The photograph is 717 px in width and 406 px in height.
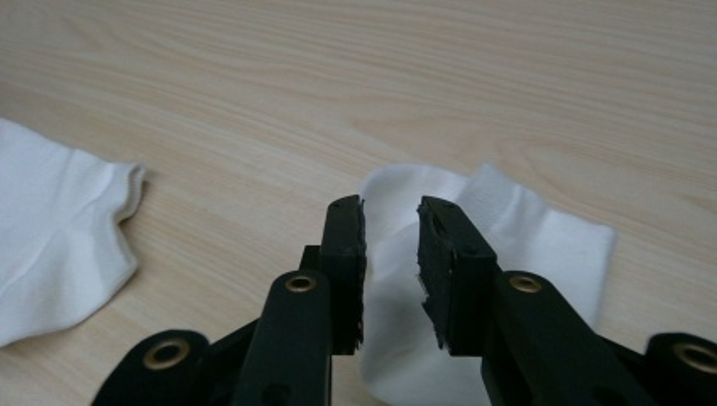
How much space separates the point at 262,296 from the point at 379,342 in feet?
0.18

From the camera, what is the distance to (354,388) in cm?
12.9

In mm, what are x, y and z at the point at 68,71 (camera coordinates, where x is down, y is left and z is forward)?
(-89, 197, 248)

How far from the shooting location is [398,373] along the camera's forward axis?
0.12 metres

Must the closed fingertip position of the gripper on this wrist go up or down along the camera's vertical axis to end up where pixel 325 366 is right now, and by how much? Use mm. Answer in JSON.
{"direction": "down", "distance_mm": 16}

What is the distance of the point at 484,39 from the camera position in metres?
0.23

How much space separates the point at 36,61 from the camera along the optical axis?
0.846ft

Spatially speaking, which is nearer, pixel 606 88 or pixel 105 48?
pixel 606 88

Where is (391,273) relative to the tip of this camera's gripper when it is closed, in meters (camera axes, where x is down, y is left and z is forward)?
(0.016, -0.002, 0.008)

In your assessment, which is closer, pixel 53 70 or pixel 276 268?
pixel 276 268

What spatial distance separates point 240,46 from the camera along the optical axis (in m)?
0.25

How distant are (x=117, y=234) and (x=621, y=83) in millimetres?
269

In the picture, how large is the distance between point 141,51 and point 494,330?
0.29 meters

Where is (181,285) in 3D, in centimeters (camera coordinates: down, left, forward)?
(3.5, 7.5, 15.6)

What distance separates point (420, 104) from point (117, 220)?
0.16 meters

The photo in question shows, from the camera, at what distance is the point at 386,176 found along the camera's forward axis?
153 millimetres

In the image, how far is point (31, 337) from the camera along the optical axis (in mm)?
148

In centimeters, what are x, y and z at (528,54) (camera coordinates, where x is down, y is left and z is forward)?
(-8.9, -10.3, 22.1)

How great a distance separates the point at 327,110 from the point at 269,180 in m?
0.05

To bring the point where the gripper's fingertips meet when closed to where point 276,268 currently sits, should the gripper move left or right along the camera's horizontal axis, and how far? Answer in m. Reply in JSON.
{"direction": "left", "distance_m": 0.044}

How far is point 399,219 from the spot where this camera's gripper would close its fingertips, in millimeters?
39

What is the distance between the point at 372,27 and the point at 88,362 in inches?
9.43

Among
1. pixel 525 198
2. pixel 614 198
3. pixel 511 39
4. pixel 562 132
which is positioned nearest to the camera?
pixel 525 198

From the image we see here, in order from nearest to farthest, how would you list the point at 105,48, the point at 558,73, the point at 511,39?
the point at 558,73, the point at 511,39, the point at 105,48

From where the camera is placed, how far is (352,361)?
13.4 centimetres

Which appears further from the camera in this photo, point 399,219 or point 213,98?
point 213,98

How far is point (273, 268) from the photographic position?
0.16 m
